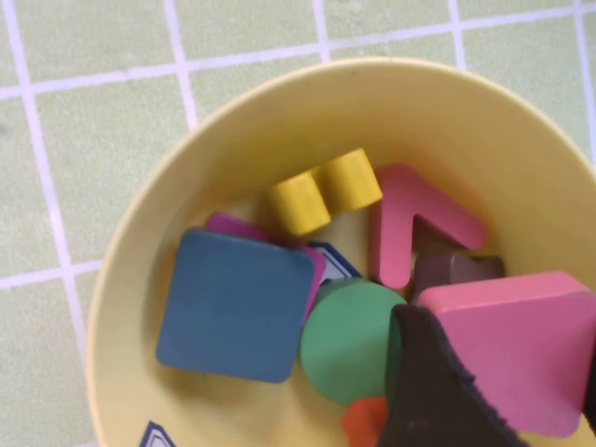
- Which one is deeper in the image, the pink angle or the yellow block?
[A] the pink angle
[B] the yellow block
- [A] the pink angle
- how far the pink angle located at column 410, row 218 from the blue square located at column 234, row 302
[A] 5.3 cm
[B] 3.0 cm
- [A] 5.3 cm
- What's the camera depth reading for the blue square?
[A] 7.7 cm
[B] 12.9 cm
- [B] 12.9 cm
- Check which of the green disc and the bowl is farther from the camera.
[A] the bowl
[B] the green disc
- [B] the green disc
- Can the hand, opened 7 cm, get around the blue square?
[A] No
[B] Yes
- [B] Yes
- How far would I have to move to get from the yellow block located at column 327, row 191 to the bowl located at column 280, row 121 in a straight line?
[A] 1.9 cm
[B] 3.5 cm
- [A] 1.9 cm
